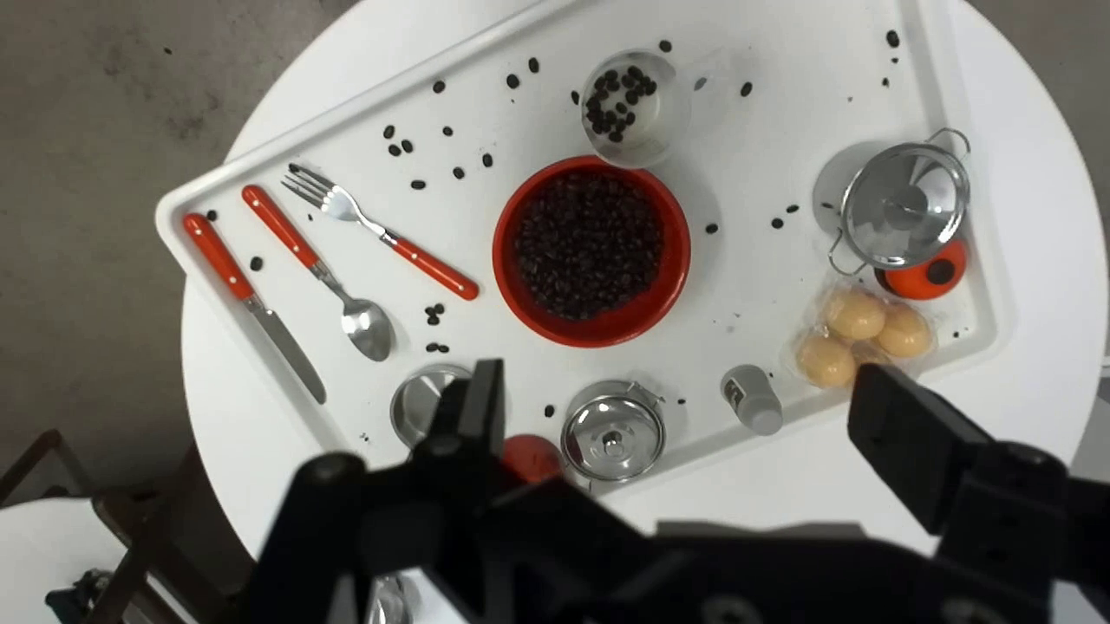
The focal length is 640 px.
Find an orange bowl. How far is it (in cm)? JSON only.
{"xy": [637, 319], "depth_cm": 54.3}
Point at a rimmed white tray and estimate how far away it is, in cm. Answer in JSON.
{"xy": [762, 294], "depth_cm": 58.0}
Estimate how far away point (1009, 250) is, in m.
0.554
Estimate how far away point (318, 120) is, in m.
0.510
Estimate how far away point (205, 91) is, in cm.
120.8
